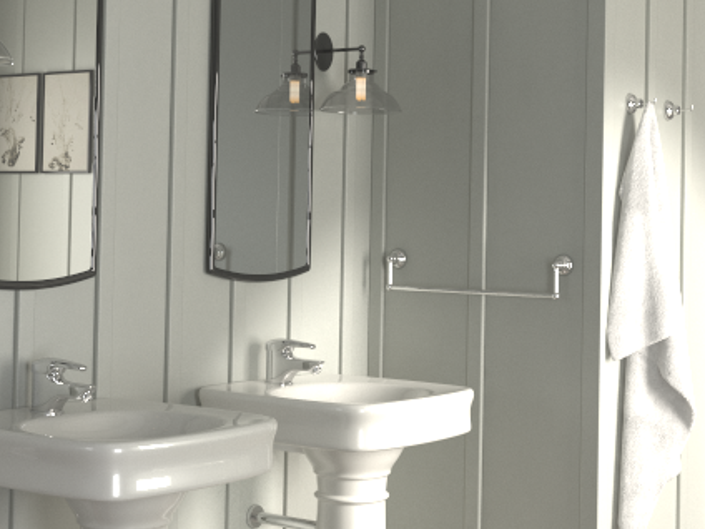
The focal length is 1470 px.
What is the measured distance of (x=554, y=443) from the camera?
4032 mm

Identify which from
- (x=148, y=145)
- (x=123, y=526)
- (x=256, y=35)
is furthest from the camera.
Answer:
(x=256, y=35)

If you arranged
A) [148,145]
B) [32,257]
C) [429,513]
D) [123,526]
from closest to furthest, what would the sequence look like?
[123,526], [32,257], [148,145], [429,513]

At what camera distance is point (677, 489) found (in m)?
4.39

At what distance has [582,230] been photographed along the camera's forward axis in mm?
3970

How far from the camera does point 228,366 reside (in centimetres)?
388

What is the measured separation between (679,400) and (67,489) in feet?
6.22

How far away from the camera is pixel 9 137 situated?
323 cm

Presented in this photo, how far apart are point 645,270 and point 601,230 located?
0.57 feet

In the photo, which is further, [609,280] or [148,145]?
[609,280]

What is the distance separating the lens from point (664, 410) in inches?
160

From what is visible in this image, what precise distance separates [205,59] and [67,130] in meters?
0.53

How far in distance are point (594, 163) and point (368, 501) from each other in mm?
1083

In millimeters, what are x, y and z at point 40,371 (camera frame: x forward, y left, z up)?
(3241, 681, -233)

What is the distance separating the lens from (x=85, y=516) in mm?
3050

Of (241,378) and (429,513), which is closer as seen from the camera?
(241,378)

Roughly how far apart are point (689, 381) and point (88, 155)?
1736 mm

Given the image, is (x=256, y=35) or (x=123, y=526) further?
(x=256, y=35)

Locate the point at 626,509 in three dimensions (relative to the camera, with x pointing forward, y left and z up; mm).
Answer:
(4020, -742, -664)

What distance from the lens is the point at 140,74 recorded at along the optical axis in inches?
141

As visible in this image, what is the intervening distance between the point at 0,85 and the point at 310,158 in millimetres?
1104

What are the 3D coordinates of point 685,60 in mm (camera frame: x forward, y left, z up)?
(4346, -996, 608)

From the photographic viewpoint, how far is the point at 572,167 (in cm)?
399
